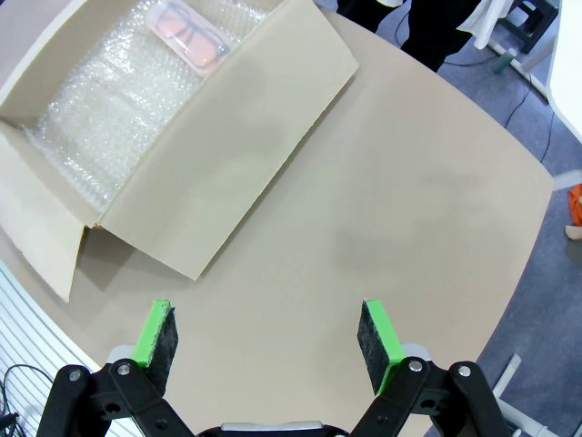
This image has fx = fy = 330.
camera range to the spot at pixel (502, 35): 1.355 meters
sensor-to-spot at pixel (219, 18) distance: 0.397 meters
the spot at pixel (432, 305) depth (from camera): 0.376 meters
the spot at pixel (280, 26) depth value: 0.315 meters
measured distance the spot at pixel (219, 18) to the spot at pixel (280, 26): 0.144 meters
